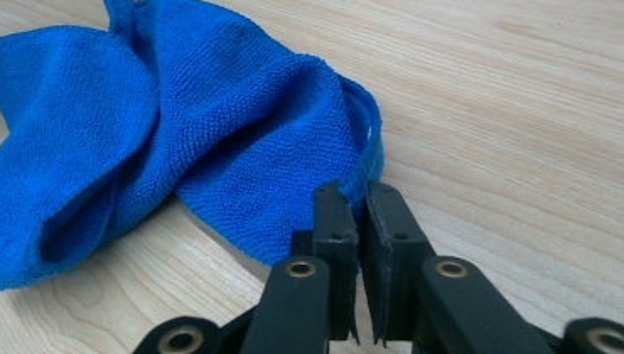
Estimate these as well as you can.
Prompt: depth from camera for the point at 594,206
Response: 13.1 cm.

Prompt: Compare the point at 360,324 with the point at 4,93: which one is closer to the camera?
Response: The point at 360,324.

Prompt: If you measured from the camera, would the point at 113,162 or the point at 580,56 be closer?
Response: The point at 113,162.

Prompt: Estimate the distance from the camera to the point at 599,248.
Response: 12.3 cm.

Prompt: Checking: how far is the point at 152,66 from my camera right now?
Response: 17.2 cm.

Prompt: I need the actual distance from the point at 360,324 to the point at 113,162, not the on-screen one.
Response: 11.1 cm.

